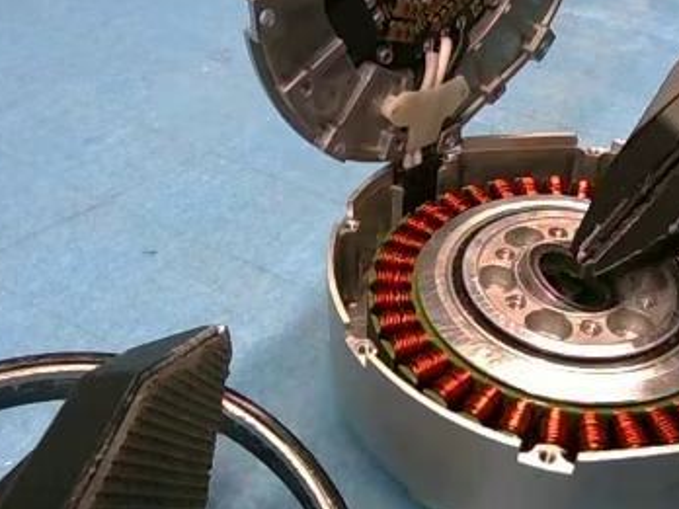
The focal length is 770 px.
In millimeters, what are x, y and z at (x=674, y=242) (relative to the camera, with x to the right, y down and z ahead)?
(61, -2, 135)

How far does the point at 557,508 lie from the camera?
115 mm

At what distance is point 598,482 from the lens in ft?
0.36

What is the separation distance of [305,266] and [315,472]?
7.5 cm

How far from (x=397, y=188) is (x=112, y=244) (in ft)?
0.26

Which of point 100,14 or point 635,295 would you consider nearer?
point 635,295

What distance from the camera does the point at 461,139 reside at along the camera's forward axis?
0.17m

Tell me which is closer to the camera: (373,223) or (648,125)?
(648,125)

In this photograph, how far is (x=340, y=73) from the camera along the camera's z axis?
0.454ft

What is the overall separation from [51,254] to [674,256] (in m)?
0.14

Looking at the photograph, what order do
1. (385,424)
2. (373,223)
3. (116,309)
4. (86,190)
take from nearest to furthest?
(385,424) < (373,223) < (116,309) < (86,190)

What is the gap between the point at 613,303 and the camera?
0.14 m

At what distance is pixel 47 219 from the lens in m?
0.20

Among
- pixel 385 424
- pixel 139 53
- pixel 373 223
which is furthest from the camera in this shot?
pixel 139 53

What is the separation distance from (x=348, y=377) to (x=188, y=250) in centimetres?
7.8

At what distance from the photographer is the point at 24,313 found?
0.18 meters

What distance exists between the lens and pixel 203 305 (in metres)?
0.18

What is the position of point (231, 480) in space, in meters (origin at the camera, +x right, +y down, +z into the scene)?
(-0.020, 0.042, 0.147)

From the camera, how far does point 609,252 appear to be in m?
0.14

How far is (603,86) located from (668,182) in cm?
13.5

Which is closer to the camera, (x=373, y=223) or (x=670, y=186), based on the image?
(x=670, y=186)

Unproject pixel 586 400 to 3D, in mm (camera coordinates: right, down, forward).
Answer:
(40, 24, 121)
